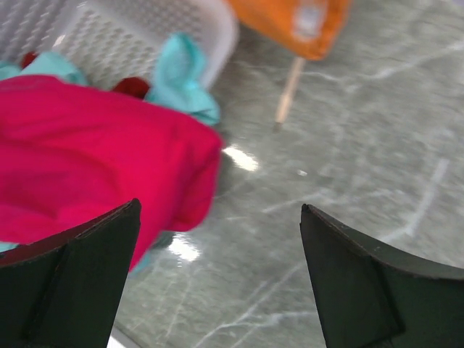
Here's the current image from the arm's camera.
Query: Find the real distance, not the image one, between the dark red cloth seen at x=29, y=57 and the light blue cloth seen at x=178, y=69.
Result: roughly 0.230 m
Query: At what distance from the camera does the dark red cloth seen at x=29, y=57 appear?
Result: roughly 0.331 m
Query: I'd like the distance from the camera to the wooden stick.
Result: roughly 0.347 m
